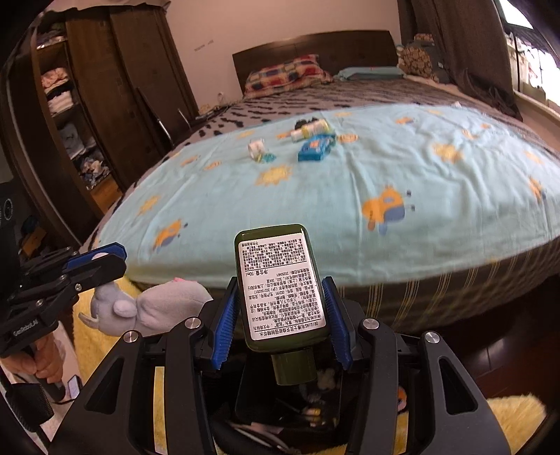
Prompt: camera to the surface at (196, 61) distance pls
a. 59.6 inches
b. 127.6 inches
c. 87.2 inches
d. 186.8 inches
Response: a

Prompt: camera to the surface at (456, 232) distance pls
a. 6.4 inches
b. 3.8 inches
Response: a

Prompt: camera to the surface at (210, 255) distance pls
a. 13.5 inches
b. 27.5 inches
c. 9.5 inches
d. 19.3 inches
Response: c

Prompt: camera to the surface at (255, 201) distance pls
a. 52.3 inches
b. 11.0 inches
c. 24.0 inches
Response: b

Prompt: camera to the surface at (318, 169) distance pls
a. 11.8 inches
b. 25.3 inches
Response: a

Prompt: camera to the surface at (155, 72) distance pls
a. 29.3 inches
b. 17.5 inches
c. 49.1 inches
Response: c

